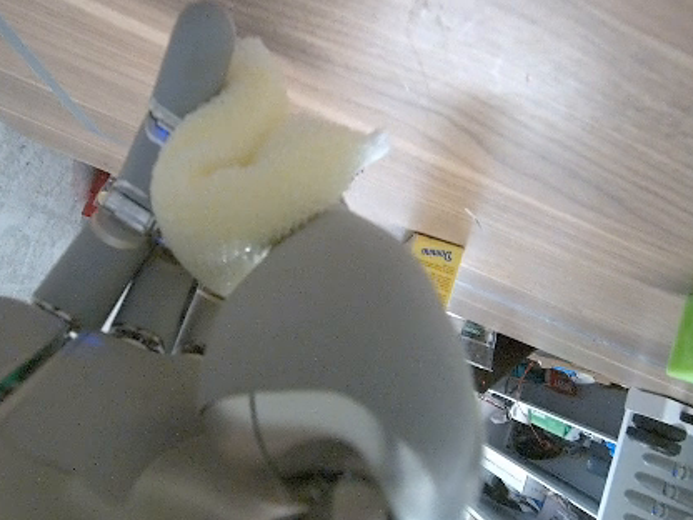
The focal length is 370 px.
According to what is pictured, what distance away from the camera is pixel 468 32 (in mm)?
144

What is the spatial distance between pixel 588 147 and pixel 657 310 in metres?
0.253

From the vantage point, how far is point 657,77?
0.479 feet

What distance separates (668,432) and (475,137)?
91.6 centimetres

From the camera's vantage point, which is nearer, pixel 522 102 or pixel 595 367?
pixel 522 102

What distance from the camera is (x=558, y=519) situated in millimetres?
2107

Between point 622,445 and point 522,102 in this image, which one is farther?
point 622,445

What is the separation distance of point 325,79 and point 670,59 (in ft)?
0.395

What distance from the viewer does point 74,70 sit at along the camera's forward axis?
25.4 centimetres

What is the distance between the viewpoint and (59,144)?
0.520 meters

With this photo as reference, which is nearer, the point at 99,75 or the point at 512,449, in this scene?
the point at 99,75

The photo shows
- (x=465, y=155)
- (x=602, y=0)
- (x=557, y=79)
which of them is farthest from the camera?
(x=465, y=155)

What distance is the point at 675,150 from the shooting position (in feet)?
0.582

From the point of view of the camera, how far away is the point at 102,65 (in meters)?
0.234

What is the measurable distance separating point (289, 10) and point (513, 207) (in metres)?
0.180

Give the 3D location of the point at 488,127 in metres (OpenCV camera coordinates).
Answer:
(0.063, -0.057, 0.192)

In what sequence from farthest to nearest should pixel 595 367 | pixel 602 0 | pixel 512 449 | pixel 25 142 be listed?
pixel 512 449, pixel 595 367, pixel 25 142, pixel 602 0

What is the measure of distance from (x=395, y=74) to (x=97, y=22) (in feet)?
0.563

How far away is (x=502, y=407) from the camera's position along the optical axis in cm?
251.5

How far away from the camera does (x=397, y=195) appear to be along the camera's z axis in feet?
1.001

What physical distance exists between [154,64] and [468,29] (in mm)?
182

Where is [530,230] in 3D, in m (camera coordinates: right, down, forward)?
(0.122, -0.018, 0.292)

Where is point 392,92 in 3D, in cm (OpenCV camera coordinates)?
(1.9, -7.3, 18.5)
